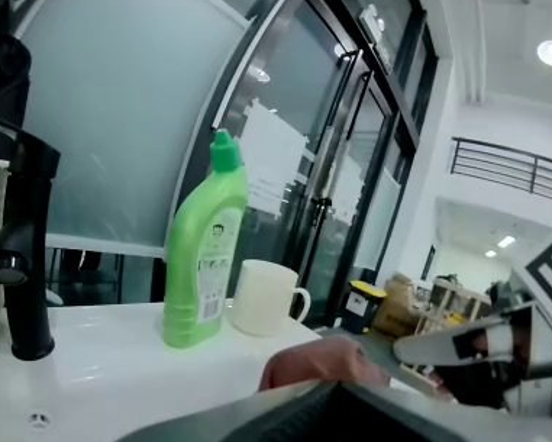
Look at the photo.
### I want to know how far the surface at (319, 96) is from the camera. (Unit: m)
1.465 metres.

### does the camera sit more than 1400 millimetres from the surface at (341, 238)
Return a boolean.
True

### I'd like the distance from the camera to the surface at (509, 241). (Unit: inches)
120.8 inches.

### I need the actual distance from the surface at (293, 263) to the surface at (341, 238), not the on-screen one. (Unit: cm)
67.0 centimetres.

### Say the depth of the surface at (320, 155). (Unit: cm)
152.7 centimetres.

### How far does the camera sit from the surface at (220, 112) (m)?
0.981 metres.

